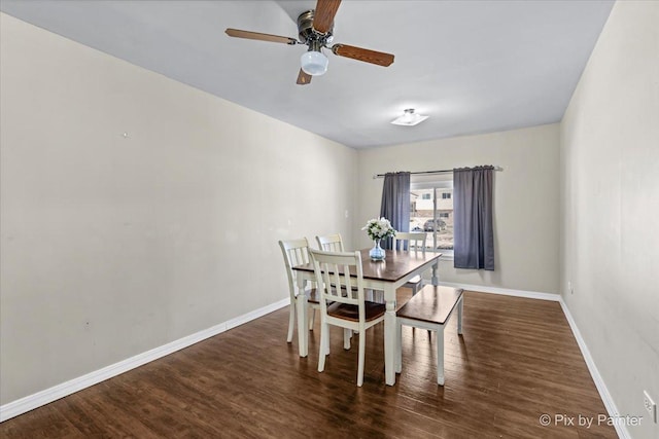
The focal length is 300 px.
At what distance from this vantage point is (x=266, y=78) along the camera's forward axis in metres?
2.82

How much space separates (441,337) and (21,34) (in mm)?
3532

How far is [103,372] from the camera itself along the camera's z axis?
7.73 feet

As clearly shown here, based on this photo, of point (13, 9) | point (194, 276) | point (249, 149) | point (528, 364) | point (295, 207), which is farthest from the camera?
point (295, 207)

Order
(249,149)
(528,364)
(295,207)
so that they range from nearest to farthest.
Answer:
(528,364)
(249,149)
(295,207)

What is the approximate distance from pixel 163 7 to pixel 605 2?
2.65m

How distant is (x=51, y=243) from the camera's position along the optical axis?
213 centimetres

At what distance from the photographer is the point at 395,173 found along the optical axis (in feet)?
17.9

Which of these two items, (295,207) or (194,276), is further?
(295,207)

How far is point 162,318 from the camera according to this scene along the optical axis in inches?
109

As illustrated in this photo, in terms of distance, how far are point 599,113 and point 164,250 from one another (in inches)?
144

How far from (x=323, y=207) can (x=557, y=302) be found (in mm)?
3600

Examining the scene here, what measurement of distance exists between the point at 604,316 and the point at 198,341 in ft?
11.1

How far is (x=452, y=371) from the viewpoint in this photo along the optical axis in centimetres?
240

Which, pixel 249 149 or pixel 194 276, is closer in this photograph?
pixel 194 276

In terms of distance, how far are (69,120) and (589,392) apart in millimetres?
4182

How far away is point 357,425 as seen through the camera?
5.94ft

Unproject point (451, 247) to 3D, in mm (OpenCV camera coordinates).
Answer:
(2075, 473, 5152)

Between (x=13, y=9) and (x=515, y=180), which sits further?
(x=515, y=180)

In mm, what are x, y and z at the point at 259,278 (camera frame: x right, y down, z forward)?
(-879, 742, 3830)

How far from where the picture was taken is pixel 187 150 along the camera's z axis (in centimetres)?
301

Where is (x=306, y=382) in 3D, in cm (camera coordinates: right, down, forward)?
(-17, 122, 226)

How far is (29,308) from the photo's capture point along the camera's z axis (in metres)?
2.03
